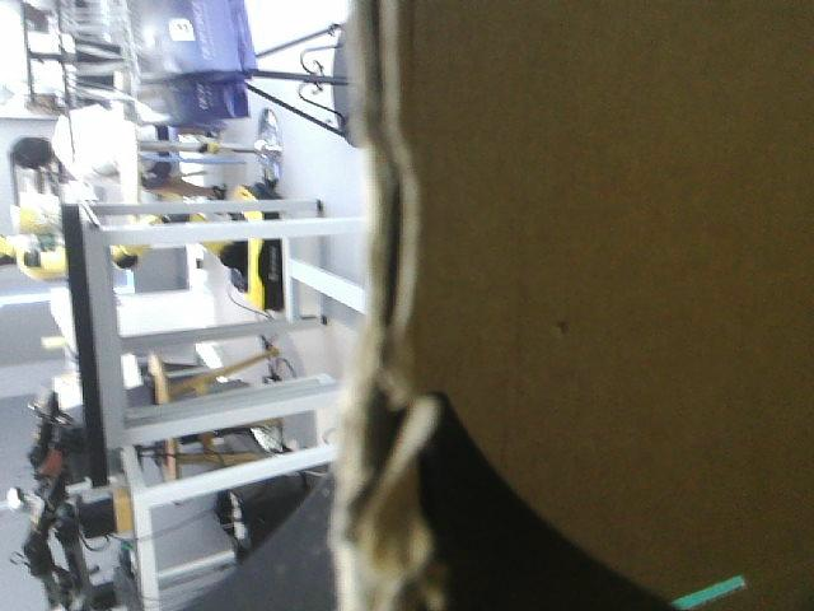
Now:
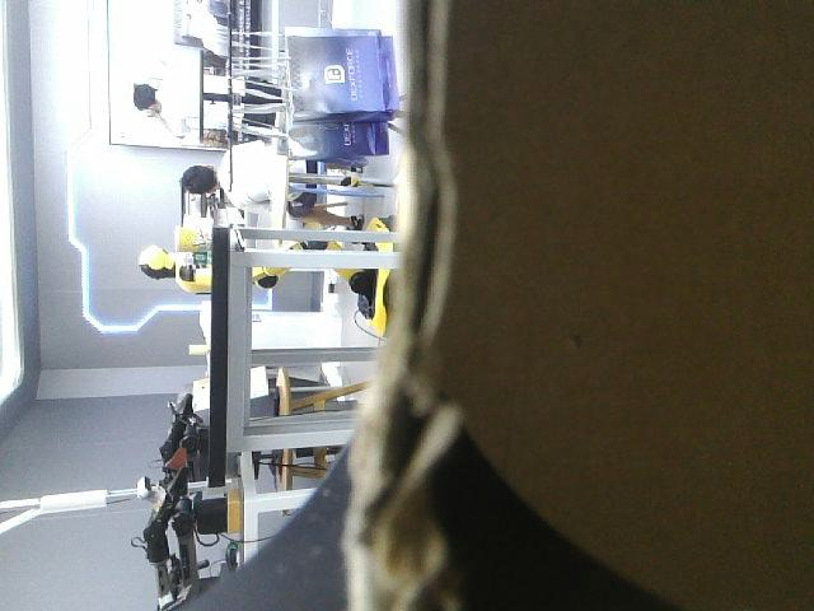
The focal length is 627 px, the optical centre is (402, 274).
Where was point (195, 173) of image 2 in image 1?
[26, 145]
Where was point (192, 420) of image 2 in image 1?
[61, 420]
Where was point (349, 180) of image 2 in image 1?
[206, 146]
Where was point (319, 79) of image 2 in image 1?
[165, 35]
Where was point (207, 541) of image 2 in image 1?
[96, 545]
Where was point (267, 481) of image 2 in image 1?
[153, 474]
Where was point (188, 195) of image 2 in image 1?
[20, 170]
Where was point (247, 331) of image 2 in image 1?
[113, 317]
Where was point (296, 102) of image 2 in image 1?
[142, 61]
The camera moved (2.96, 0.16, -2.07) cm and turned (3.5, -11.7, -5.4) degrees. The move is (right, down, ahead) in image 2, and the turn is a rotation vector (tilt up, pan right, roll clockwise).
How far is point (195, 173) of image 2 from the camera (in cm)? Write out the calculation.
In image 1: (26, 145)
Lens distortion: small
With the camera's turn undone = (26, 145) rotated by (-3.5, 11.7, 5.4) degrees = (196, 169)
Shift in y = 169 - 173 = -4 px, too small to triangulate
Estimated depth ≈ 456.4 cm
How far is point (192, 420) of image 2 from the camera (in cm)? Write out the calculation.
In image 1: (61, 420)
Lens distortion: small
With the camera's turn undone = (61, 420) rotated by (-3.5, 11.7, 5.4) degrees = (196, 422)
Shift in x = 196 - 192 = 4 px, too small to triangulate
Estimated depth ≈ 288.8 cm
